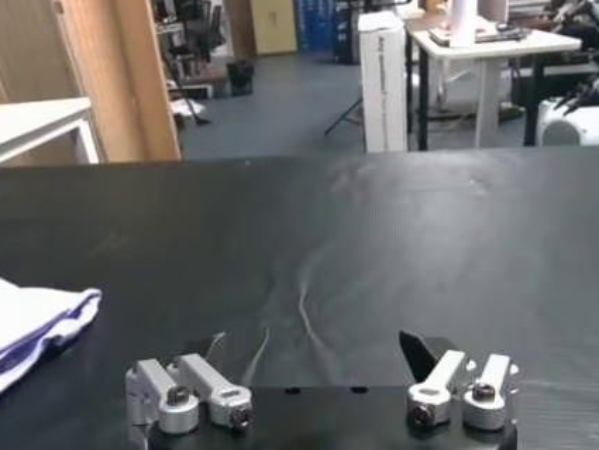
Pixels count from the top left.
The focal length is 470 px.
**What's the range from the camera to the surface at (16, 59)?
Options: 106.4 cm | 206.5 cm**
206.5 cm

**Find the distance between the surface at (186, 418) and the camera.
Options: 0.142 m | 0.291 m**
0.142 m

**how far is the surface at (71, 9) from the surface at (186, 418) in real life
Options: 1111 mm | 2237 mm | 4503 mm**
2237 mm

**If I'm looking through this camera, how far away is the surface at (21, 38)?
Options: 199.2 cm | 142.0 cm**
199.2 cm

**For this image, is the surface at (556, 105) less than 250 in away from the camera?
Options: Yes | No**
Yes

